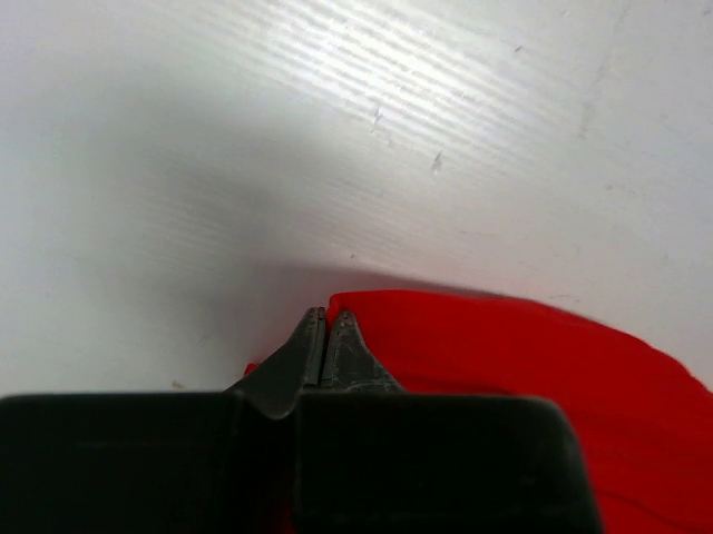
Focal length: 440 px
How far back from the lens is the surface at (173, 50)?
0.158 metres.
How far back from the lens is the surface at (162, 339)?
0.195 metres.
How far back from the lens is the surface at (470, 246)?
0.195 metres.
